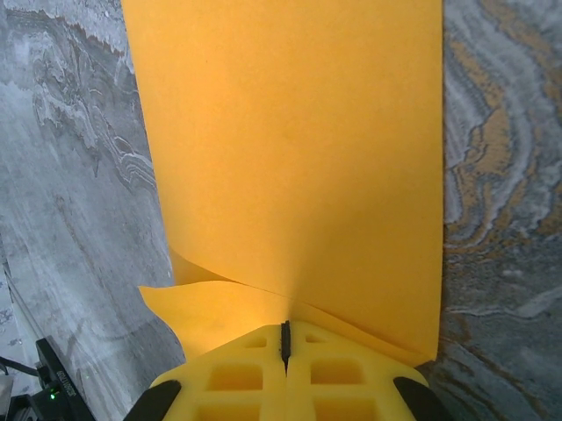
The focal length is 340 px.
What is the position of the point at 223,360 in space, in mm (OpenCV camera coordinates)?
(-12, 31, 71)

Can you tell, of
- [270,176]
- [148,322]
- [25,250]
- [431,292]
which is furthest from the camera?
[25,250]

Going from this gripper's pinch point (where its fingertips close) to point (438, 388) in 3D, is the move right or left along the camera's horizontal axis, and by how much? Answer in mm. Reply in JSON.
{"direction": "right", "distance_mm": 31}

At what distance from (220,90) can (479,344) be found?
81 millimetres

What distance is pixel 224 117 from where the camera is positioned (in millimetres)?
90

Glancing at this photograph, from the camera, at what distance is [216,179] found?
0.326 feet

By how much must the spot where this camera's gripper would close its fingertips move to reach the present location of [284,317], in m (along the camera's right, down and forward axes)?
(0.000, -0.006, 0.002)

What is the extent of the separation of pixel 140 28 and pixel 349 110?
83 millimetres

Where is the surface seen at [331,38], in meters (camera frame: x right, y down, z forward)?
(0.010, -0.033, 0.066)

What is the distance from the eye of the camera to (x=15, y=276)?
0.486m

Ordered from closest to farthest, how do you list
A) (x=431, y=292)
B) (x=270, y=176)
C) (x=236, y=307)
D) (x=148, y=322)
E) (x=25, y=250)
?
(x=431, y=292) → (x=270, y=176) → (x=236, y=307) → (x=148, y=322) → (x=25, y=250)

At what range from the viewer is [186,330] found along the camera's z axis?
0.437 feet

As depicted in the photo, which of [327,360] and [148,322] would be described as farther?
[148,322]

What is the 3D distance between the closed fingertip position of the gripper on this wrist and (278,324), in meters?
0.006

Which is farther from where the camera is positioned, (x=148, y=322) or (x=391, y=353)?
(x=148, y=322)

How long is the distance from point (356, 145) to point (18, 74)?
266 millimetres

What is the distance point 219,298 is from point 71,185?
0.147 metres

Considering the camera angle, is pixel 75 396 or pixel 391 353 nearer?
pixel 391 353

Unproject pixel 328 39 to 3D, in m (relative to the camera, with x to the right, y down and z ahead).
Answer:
(0.009, -0.033, 0.066)

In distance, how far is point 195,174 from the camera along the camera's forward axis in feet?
0.347

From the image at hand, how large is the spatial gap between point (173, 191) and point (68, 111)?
0.108 metres

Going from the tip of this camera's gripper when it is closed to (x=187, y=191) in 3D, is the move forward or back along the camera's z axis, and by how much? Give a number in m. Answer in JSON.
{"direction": "forward", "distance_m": 0.018}

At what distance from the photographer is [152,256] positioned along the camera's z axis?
149 millimetres

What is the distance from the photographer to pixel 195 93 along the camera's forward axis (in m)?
0.096

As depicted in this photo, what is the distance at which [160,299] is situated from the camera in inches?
5.59

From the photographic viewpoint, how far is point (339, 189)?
2.87 inches

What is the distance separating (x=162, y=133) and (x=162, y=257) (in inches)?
2.10
